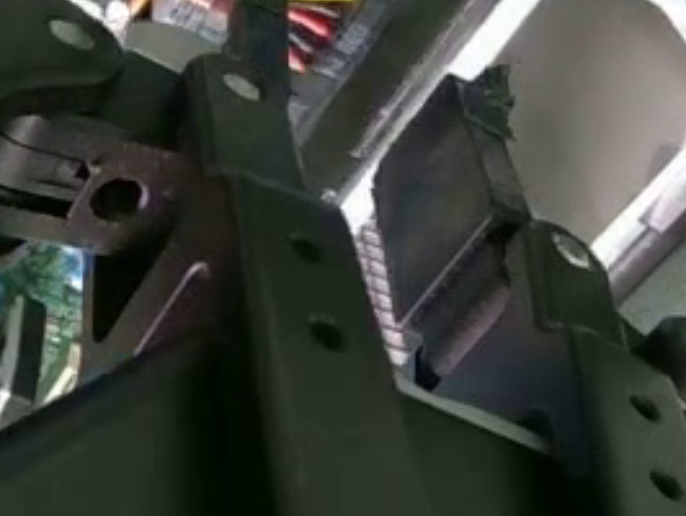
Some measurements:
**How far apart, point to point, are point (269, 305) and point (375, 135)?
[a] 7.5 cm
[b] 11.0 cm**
[b]

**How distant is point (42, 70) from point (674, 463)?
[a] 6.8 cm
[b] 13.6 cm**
[a]

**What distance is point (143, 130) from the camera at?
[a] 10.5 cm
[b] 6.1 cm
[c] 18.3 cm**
[a]

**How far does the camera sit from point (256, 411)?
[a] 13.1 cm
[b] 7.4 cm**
[b]

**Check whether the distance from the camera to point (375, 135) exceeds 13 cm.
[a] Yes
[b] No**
[a]

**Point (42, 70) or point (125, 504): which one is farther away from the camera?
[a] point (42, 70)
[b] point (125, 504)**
[a]

